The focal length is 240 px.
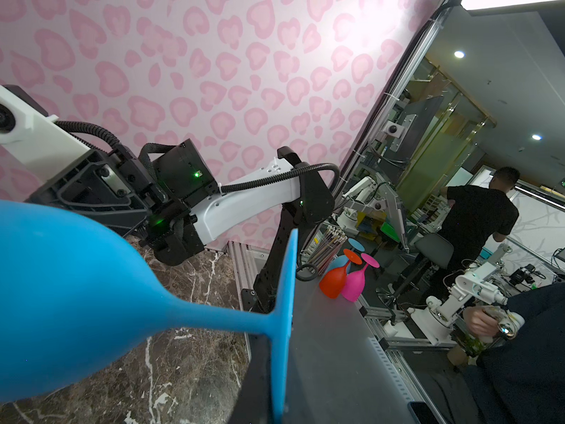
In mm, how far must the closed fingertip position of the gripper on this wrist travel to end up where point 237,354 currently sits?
530

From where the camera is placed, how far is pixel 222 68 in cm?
60.7

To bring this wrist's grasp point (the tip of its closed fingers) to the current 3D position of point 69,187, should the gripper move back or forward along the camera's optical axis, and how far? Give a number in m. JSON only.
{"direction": "forward", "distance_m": 0.065}

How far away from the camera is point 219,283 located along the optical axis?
69.2cm

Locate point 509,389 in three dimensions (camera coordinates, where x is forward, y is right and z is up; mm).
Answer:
(770, 702, -515)

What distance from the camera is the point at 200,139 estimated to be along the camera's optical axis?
2.221 feet

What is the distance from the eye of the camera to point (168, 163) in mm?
287

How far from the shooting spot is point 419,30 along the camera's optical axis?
2.298ft

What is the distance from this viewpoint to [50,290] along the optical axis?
81mm

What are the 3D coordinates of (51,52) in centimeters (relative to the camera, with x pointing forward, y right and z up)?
(49.1, -50.3, 32.4)

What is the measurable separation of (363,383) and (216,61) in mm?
892

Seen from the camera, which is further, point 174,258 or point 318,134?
point 318,134

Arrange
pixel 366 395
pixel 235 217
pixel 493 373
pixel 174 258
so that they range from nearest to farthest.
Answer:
pixel 366 395
pixel 174 258
pixel 235 217
pixel 493 373

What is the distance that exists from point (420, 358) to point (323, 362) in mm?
494

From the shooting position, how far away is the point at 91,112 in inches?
22.24

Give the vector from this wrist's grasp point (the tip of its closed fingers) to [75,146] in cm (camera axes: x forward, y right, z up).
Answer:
(10.4, -17.7, 10.4)

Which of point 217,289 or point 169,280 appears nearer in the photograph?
point 169,280

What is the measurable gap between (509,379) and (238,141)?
1094 millimetres

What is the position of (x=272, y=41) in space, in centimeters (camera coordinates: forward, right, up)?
(61.1, -2.8, 41.3)

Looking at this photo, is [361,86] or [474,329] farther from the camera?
[474,329]

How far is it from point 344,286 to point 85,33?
3.381 ft

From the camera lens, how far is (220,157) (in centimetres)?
72.0

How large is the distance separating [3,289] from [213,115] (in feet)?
2.137

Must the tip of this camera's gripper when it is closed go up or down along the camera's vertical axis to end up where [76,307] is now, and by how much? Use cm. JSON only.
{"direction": "up", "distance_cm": 1.7}

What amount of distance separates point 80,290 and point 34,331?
17 mm

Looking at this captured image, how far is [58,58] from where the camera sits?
499 mm

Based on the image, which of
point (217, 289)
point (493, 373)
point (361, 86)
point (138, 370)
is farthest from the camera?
point (493, 373)
